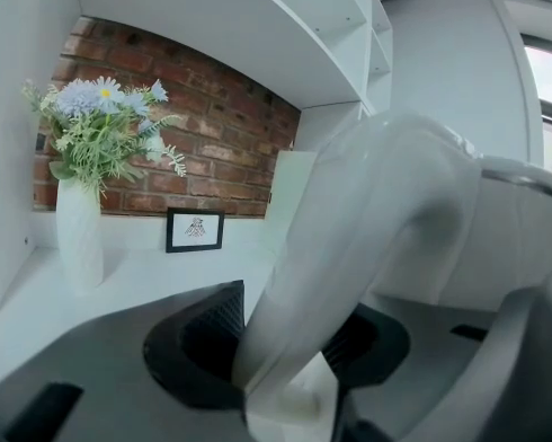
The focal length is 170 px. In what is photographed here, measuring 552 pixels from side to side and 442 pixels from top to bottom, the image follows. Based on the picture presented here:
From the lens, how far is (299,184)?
1.555ft

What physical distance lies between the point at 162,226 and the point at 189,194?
13.3cm

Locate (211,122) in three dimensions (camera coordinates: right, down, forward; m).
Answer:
(-0.193, -0.285, 0.428)

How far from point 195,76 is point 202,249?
48.7 cm

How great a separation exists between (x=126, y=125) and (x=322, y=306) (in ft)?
0.783

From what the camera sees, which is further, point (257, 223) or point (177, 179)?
point (257, 223)

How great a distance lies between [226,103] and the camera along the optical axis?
43.3 centimetres

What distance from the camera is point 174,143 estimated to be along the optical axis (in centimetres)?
38.6

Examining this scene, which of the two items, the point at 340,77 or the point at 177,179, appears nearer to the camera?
the point at 340,77

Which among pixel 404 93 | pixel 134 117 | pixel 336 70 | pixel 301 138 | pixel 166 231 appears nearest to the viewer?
pixel 134 117

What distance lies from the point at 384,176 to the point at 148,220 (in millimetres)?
453

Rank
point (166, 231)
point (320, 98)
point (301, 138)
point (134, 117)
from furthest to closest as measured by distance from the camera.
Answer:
1. point (301, 138)
2. point (320, 98)
3. point (166, 231)
4. point (134, 117)

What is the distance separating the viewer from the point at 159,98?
141mm

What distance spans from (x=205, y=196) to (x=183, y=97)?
29.8 cm

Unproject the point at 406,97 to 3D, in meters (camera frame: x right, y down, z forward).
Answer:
(0.791, -0.709, 0.701)

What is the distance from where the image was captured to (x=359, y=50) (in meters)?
0.330

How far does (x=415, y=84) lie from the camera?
2.111 ft

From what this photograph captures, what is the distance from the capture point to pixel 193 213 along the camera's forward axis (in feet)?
1.353

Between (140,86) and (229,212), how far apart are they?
0.463 meters

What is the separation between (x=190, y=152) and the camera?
0.427 metres

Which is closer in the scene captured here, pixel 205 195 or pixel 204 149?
pixel 204 149

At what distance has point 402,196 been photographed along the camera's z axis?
0.048 metres

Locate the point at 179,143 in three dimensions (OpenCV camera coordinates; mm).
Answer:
(-265, -204, 396)
